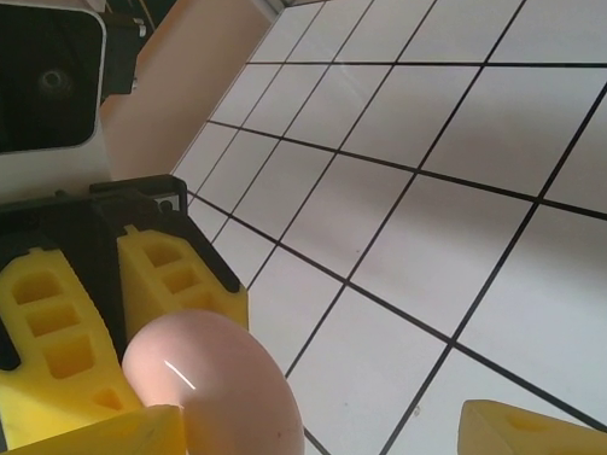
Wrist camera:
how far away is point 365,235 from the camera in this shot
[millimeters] around 365 millimeters
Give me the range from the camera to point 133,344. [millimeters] around 104 millimeters
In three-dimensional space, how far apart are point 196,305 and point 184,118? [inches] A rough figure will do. around 25 inches
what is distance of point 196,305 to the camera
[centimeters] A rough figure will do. around 13 centimeters
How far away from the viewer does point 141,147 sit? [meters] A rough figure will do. around 0.70 meters
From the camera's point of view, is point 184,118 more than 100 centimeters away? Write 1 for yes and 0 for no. 0
